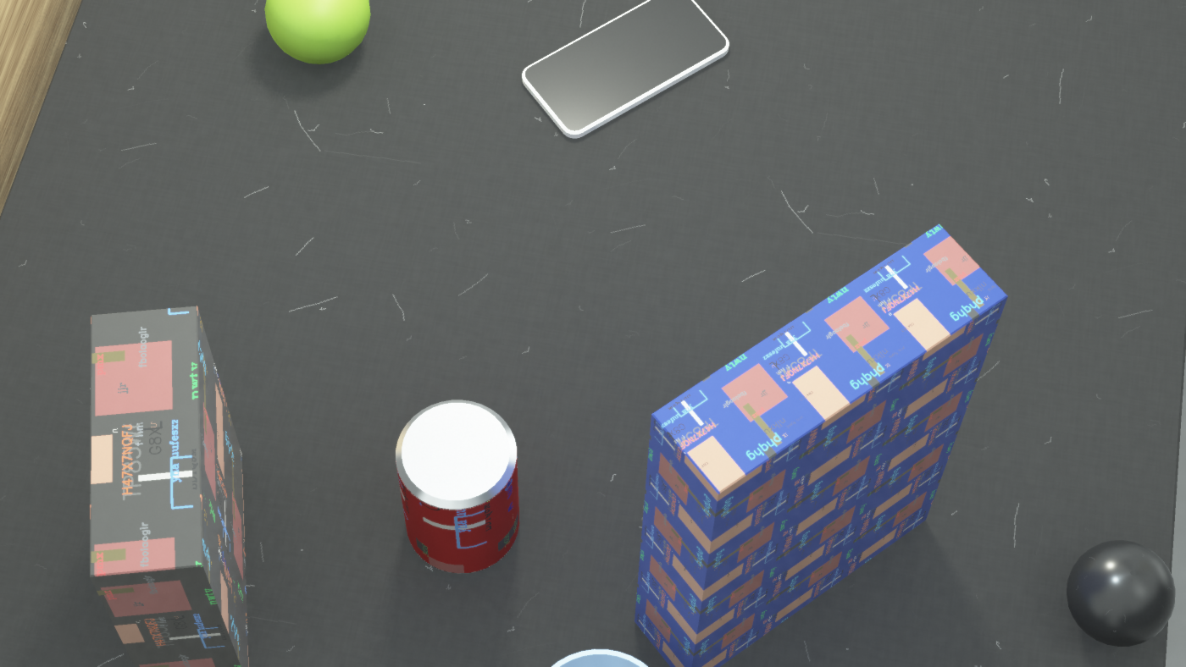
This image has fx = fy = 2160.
Prompt: Let me check the distance from the box near 165,493 to pixel 410,488.
Response: 0.17 metres

Prompt: Camera distance of the can near 459,486?
Response: 1.30 metres

Prompt: Depth to the phone near 623,63, please.
Response: 1.58 metres

Prompt: What is the depth value of the box near 165,493?
Response: 1.20 metres

Prompt: I'm wondering how far the can near 459,486 is from pixel 831,560.
Response: 0.24 metres

